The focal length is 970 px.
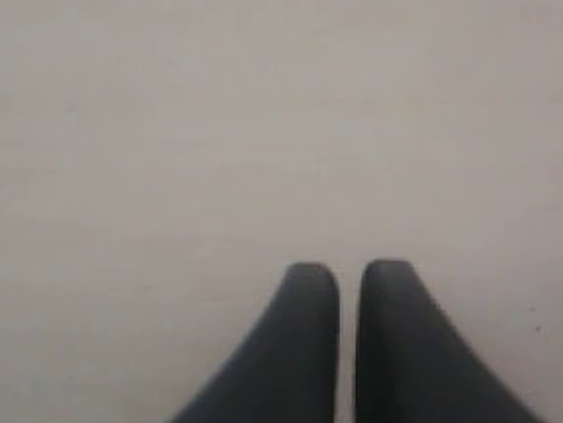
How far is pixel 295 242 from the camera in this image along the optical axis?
0.405m

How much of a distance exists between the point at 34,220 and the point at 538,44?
11.82 inches

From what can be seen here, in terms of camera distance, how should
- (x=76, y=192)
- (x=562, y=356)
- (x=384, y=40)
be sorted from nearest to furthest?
(x=562, y=356) < (x=76, y=192) < (x=384, y=40)

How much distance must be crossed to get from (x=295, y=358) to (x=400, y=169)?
359 millimetres

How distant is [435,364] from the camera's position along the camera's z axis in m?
0.091

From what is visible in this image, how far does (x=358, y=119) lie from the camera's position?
0.484 metres

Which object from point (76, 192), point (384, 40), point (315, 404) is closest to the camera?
point (315, 404)

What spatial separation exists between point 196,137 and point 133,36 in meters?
0.119

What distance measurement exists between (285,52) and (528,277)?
22.1 cm

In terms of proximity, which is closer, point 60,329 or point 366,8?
point 60,329

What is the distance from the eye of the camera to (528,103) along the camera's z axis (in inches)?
19.49

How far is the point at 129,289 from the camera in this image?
38.4 cm

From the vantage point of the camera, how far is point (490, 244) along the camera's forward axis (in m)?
0.401

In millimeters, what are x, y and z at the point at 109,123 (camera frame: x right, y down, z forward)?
(-84, -43, 483)

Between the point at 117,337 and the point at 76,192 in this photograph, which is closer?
the point at 117,337

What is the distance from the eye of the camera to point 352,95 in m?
0.502

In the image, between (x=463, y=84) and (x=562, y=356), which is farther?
(x=463, y=84)

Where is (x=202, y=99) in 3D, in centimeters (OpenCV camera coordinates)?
(-4.1, -5.7, 50.0)

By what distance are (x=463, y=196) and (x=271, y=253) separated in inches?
3.63

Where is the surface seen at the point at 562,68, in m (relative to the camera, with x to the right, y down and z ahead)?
(0.156, -0.079, 0.525)

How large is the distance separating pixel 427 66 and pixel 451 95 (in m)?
0.034

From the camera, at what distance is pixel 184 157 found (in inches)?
18.03

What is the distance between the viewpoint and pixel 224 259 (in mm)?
397
